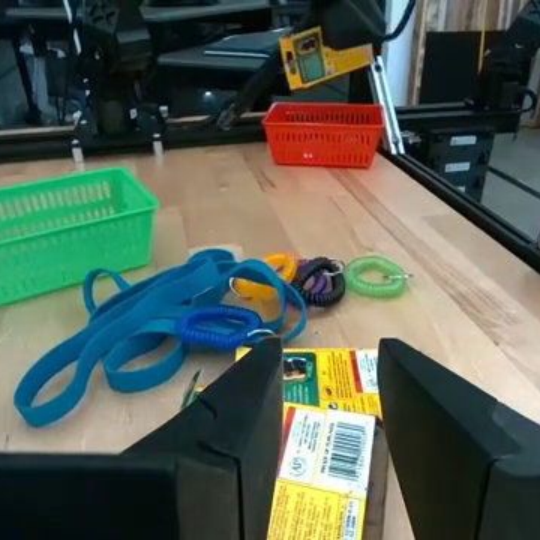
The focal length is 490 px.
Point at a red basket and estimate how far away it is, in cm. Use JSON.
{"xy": [323, 134], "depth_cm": 58.9}
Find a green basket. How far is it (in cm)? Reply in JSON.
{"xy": [5, 227], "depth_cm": 40.4}
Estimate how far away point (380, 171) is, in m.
0.609
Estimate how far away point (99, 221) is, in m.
0.348
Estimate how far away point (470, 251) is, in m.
0.434
